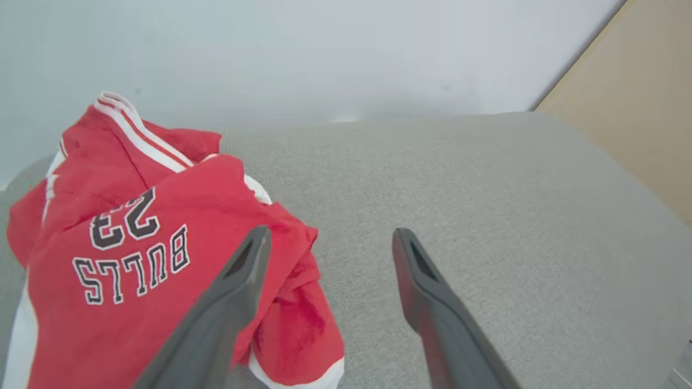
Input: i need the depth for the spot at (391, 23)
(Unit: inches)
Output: 22.9 inches.
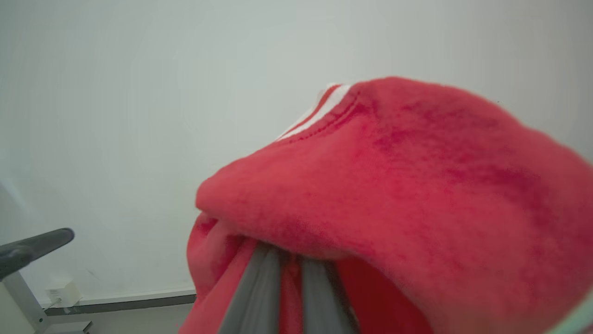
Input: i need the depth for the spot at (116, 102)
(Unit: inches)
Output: 25.0 inches.
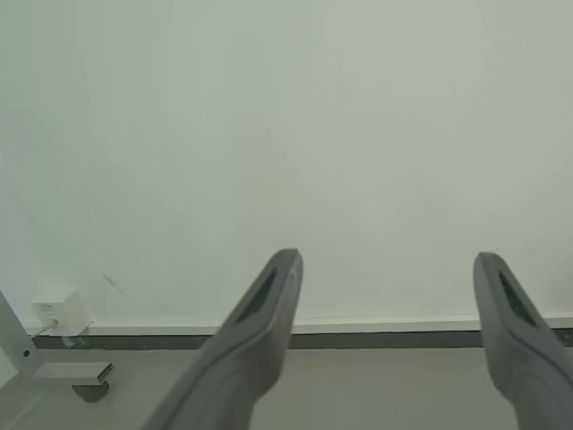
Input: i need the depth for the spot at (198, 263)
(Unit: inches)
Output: 35.4 inches.
